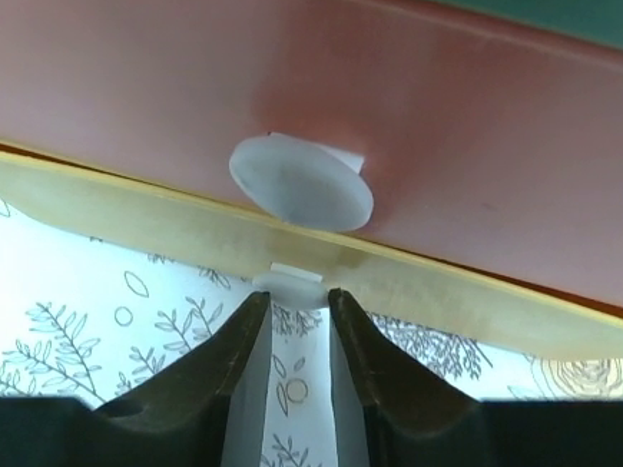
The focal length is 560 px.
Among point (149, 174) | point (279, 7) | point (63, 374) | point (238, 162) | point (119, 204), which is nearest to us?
point (279, 7)

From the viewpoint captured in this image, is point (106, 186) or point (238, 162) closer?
point (238, 162)

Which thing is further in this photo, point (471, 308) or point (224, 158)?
point (471, 308)

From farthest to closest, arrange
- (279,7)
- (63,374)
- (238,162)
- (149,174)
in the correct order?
(63,374) > (149,174) > (238,162) > (279,7)

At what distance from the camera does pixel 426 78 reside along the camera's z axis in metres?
0.067

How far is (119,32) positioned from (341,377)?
7.7 cm

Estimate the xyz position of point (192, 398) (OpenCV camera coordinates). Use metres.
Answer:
(-0.016, 0.023, 0.078)

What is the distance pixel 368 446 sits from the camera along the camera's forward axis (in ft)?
0.216

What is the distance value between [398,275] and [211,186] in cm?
4.9

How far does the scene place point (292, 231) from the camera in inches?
4.84

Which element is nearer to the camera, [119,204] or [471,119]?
[471,119]

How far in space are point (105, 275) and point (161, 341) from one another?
3.0 cm

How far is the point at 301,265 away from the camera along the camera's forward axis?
0.150 meters

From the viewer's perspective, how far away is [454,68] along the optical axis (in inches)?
2.54

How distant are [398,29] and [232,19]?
2.0 cm

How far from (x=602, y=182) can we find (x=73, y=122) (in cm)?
8.9

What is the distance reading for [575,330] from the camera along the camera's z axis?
0.138 meters

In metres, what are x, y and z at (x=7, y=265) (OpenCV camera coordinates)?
(-0.103, 0.011, 0.188)

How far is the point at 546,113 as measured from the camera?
6.8cm

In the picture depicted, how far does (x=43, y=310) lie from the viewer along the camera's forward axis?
0.185 m

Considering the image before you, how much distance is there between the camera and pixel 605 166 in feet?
0.243

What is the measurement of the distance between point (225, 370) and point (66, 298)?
0.117 metres

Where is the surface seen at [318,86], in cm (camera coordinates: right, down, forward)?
(0.1, -1.9, 7.4)
